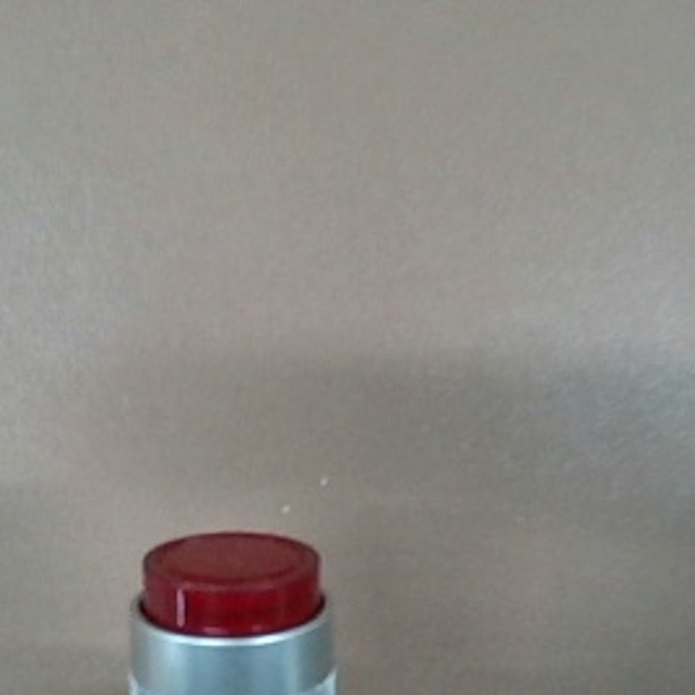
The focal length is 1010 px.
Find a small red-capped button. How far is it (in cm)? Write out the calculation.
Pixel: (222, 581)
Edges: (144, 584), (318, 584)
Size in pixels = 318 - 144 = 174 px
Real size: about 2.4 cm
Depth = focal length * real size / size in pixels = 1010 * 2.4 / 174 = 13.9 cm
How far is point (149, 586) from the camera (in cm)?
13.9
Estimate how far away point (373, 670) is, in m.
0.217
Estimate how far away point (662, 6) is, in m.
0.208
